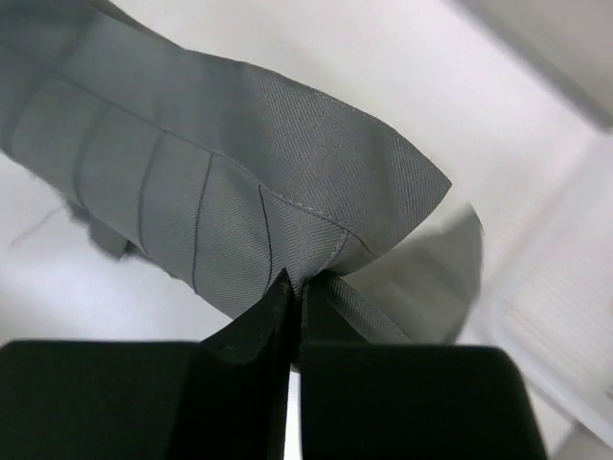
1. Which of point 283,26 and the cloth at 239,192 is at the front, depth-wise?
The cloth at 239,192.
